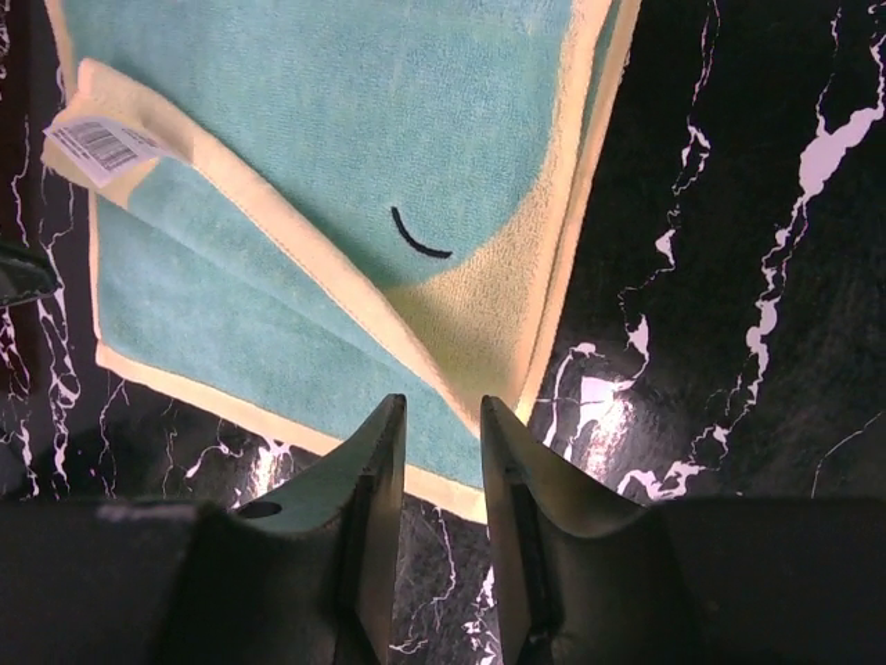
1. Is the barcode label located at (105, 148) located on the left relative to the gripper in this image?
yes
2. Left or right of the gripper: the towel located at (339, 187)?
left
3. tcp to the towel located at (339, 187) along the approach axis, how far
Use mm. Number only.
105
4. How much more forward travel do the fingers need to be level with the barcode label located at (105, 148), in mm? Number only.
114
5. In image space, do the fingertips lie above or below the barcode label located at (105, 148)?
below
